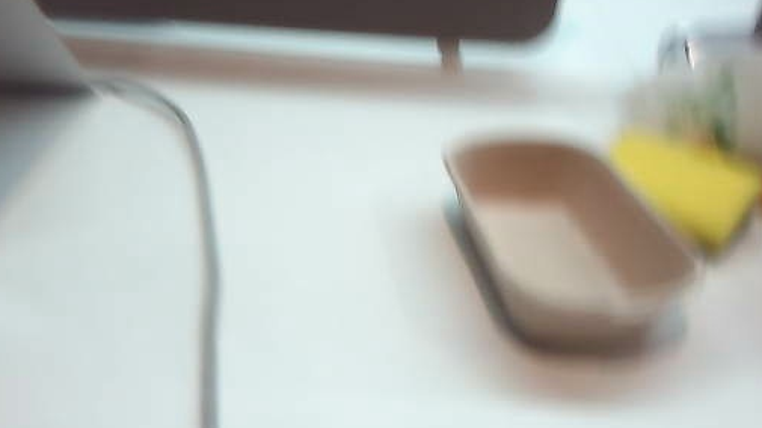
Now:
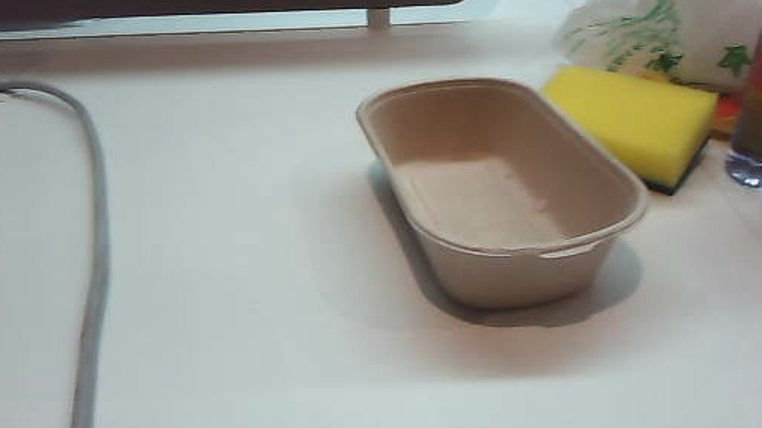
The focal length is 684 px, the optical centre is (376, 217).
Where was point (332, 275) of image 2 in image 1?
[415, 300]
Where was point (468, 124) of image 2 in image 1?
[538, 174]
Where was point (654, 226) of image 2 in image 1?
[704, 292]
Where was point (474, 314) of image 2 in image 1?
[540, 351]
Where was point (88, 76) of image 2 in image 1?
[184, 81]
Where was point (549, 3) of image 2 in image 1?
[611, 58]
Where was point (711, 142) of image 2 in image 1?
[757, 214]
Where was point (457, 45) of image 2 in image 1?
[524, 91]
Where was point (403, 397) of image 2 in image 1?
[479, 416]
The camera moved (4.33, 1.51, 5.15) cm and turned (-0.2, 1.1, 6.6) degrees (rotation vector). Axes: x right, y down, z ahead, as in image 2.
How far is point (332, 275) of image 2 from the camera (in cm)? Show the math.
Same point in image 1: (415, 300)
Lens distortion: small
With the camera's turn undone = (415, 300) rotated by (0.2, -1.1, -6.6) degrees = (411, 293)
Shift in x = 411 − 332 = 79 px
Pixels from centre = 411 − 376 = 35 px
Depth = (focal length × move right − pixels from centre × move ahead) / shift = (684 × 4.33 − 35 × 5.15) / 79 = (2961.72 − 180.25) / 79 = 2781.47 / 79 = 35.2 cm
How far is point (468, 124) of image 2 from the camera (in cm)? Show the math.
Same point in image 1: (538, 174)
Lens distortion: small
With the camera's turn undone = (538, 174) rotated by (0.2, -1.1, -6.6) degrees = (518, 154)
Shift in x = 518 − 468 = 50 px
Pixels from centre = 518 − 376 = 142 px
Depth = (focal length × move right − pixels from centre × move ahead) / shift = (684 × 4.33 − 142 × 5.15) / 50 = (2961.72 − 731.3) / 50 = 2230.42 / 50 = 44.6 cm
